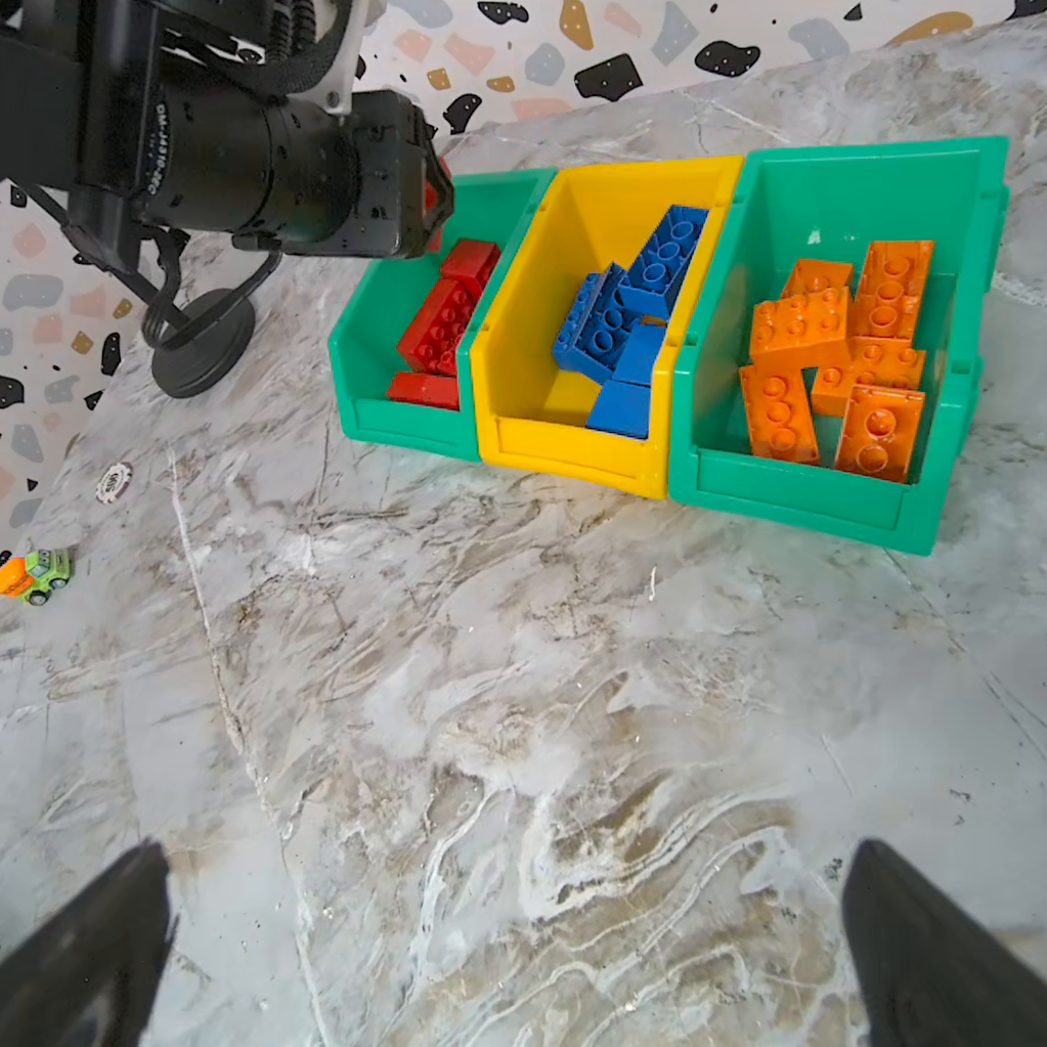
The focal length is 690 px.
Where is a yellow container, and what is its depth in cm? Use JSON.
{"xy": [600, 210], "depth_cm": 44.6}
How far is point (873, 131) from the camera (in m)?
0.452
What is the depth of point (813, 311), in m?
0.357
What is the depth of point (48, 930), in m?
0.075
